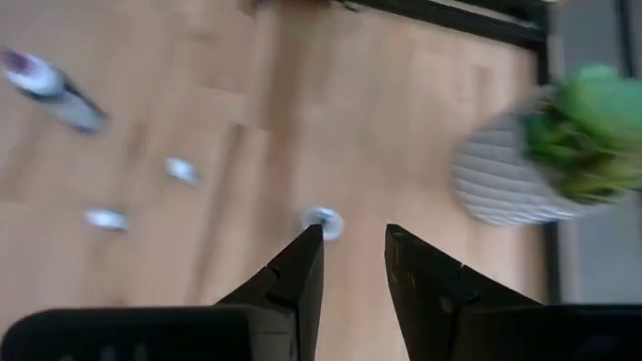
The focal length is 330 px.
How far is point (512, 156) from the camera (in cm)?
30.2
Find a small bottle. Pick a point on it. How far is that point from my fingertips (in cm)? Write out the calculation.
Where the fingertips would meet: pixel (355, 237), depth ≈ 10.9 cm
Small bottle: pixel (38, 79), depth ≈ 26.9 cm
Forward = object depth − fingertip depth = 26.9 − 10.9 = 16.0 cm
Right of the fingertips ≈ -24.9 cm
Down from the fingertips ≈ -10.4 cm
Straight-line distance = √(forward² + right² + down²) = √(16.0² + (-24.9)² + (-10.4)²) = 31.4 cm
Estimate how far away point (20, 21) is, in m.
0.37
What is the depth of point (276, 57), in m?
0.42
